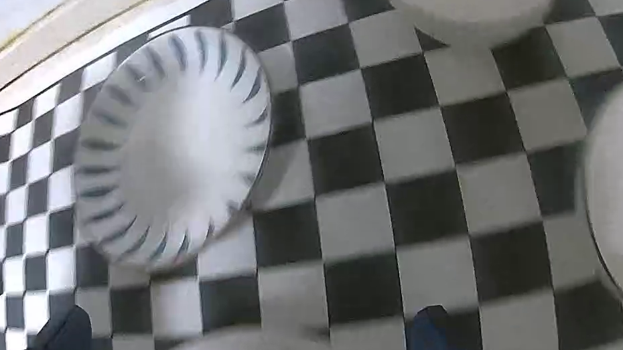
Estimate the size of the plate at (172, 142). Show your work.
Physical size ≈ 20.3 cm
Edge pixels: (114, 262), (229, 32)
Size in pixels = √((229 − 114)² + (262 − 32)²) = 257 px
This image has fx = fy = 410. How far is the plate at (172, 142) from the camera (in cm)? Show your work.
Depth = focal length × physical size ÷ size in pixels = 410 × 20.3 ÷ 257 = 32.4 cm
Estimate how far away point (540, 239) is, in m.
0.196
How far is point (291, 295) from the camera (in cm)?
26.0
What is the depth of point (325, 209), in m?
0.261
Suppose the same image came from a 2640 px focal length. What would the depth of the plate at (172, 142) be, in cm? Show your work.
Depth = focal length × physical size ÷ size in pixels = 2640 × 20.3 ÷ 257 = 208.5 cm
